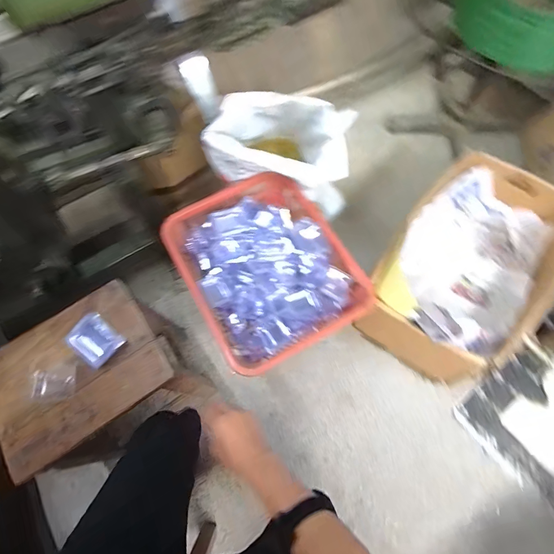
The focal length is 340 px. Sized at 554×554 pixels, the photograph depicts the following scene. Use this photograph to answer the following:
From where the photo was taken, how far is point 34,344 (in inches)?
26.51

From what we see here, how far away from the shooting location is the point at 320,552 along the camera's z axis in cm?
35.2

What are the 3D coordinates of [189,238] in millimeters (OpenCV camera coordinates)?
(-244, -107, 932)

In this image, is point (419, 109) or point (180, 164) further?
point (419, 109)

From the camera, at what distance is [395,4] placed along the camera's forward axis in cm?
132.7

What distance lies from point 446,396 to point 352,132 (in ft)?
3.600

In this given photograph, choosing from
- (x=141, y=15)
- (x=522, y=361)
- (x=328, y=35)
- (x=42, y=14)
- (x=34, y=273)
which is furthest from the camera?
(x=328, y=35)

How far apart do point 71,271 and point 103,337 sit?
43.8 cm

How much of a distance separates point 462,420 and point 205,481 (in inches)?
32.73

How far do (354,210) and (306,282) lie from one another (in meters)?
0.732

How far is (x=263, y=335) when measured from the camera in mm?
873

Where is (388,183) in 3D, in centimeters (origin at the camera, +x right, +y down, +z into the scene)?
(48.6, -40.5, 145.8)

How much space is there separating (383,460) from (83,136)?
1.189 m

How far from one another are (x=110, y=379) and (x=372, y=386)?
782mm

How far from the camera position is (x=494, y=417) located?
1.064 m

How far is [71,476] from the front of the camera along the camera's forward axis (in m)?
0.981

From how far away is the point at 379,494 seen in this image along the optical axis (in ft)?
3.290

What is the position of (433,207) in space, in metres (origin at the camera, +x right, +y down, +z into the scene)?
(0.503, -0.222, 1.078)

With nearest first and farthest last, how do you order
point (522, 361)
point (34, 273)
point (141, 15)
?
1. point (141, 15)
2. point (34, 273)
3. point (522, 361)

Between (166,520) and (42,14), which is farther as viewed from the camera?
(166,520)

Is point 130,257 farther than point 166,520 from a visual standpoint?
Yes

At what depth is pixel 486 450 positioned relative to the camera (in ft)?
3.460

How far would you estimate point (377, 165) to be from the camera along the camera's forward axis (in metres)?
1.464
